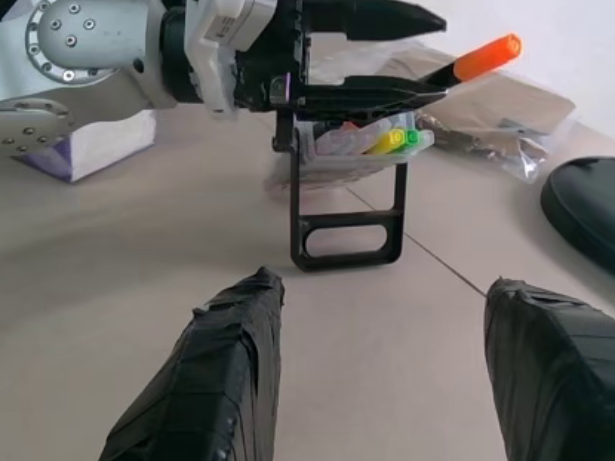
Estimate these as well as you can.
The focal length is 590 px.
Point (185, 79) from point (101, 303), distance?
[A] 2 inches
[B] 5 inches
B
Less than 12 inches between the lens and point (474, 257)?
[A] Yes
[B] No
B
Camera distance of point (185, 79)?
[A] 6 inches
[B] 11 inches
B
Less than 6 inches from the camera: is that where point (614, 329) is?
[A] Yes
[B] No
A
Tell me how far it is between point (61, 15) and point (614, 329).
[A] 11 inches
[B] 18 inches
A
